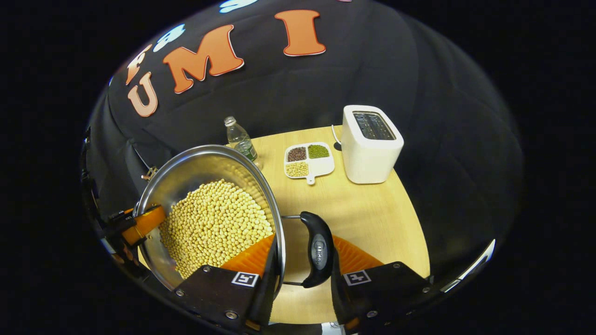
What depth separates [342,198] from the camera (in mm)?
369

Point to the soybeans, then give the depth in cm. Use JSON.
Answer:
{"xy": [214, 225], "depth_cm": 18.3}

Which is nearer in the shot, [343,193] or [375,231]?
[375,231]

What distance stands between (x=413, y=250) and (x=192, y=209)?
0.45m

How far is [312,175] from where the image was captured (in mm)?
421

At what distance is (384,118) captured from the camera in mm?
317

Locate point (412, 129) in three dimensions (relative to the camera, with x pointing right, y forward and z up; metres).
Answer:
(0.583, 0.552, 0.294)

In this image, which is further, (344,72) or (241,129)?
(344,72)

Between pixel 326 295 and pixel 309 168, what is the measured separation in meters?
0.37

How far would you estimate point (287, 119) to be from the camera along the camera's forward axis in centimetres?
63.6

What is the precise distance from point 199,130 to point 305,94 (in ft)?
1.82

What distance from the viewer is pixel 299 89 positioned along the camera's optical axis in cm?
50.7

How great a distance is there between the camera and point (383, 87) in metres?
0.44

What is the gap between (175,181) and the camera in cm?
19.0

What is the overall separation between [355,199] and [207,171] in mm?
328

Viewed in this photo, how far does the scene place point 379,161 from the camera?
298 millimetres

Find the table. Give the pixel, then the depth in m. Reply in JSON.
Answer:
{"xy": [372, 218], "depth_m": 0.316}

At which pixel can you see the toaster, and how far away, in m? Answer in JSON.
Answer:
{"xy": [371, 146], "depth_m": 0.269}

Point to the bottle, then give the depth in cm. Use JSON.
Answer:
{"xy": [240, 139], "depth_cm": 37.6}

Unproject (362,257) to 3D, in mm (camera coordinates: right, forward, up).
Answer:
(47, 88, -60)

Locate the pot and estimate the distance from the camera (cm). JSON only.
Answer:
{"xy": [200, 172], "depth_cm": 20.1}

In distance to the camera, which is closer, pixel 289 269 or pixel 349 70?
pixel 289 269
